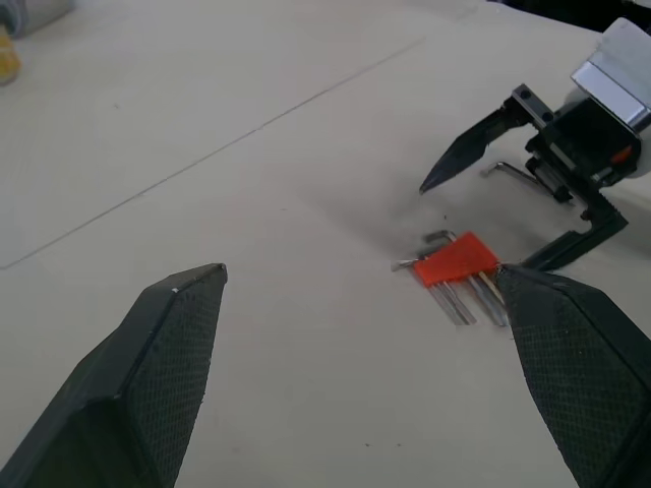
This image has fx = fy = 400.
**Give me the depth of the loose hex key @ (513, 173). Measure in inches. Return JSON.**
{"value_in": 12.2}

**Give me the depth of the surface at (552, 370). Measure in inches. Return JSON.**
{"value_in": 3.1}

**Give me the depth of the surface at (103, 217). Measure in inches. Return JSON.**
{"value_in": 10.0}

